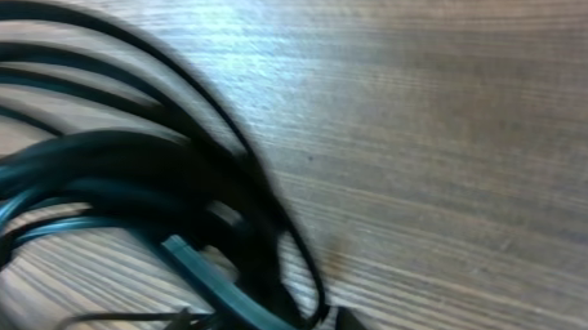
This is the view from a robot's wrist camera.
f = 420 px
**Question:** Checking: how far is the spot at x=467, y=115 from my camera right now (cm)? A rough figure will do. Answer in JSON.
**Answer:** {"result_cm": 20}

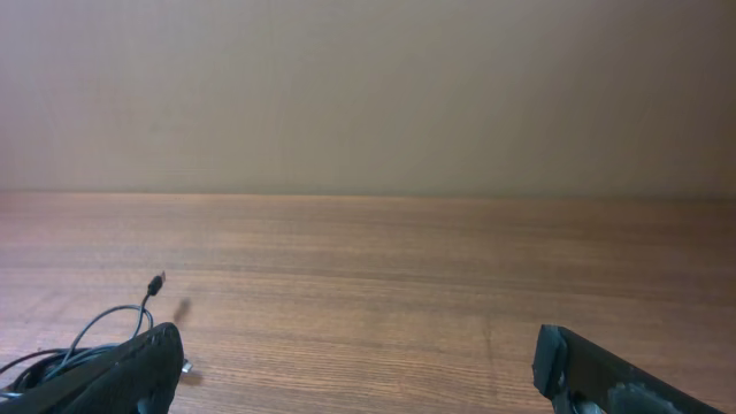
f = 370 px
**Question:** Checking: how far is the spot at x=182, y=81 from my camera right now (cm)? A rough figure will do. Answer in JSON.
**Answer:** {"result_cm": 60}

